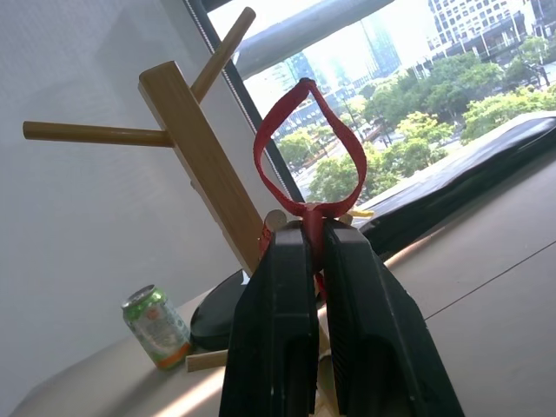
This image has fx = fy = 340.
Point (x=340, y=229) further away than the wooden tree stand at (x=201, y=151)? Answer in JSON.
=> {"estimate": false}
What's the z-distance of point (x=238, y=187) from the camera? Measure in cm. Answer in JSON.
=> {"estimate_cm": 18.5}
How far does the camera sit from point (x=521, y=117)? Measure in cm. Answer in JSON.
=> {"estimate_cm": 64.5}
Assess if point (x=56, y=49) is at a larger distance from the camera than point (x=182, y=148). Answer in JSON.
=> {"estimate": true}
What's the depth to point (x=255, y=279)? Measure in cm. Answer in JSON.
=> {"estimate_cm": 7.4}
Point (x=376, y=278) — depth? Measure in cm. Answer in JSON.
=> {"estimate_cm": 7.0}
